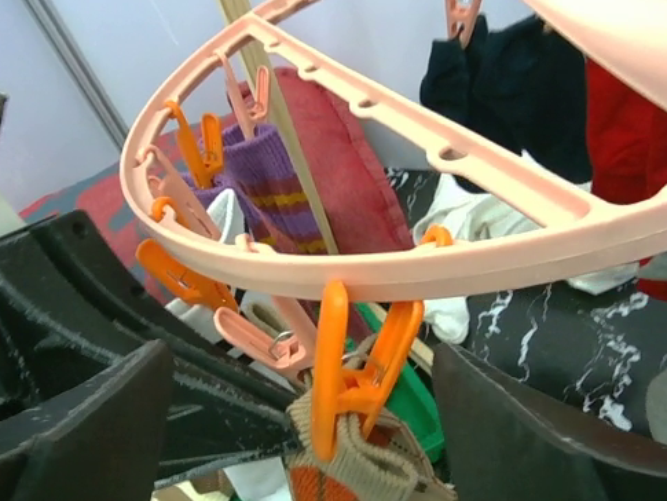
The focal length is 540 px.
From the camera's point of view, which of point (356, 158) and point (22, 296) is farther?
point (356, 158)

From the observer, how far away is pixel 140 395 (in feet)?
0.390

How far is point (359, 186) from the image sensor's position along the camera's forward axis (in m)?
0.658

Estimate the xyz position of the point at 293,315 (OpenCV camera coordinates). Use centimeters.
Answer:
(-1.5, 2.4, 19.8)

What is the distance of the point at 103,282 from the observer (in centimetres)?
19.0

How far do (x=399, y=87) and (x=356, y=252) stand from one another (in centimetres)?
25.9

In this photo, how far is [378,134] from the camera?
32.85 inches

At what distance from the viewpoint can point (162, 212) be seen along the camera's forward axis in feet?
0.735

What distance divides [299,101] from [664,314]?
1.665 ft

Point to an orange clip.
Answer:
[333, 376]

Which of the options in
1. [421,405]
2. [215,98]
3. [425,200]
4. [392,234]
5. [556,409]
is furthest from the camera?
[215,98]

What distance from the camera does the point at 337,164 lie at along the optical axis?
2.219 ft

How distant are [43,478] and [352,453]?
10.4cm

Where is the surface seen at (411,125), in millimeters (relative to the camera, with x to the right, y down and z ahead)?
(29, -46, 205)

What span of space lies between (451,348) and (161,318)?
11.3 centimetres

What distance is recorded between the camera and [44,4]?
0.878 meters

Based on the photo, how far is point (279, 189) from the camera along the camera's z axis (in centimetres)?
39.3

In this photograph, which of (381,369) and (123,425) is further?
(381,369)
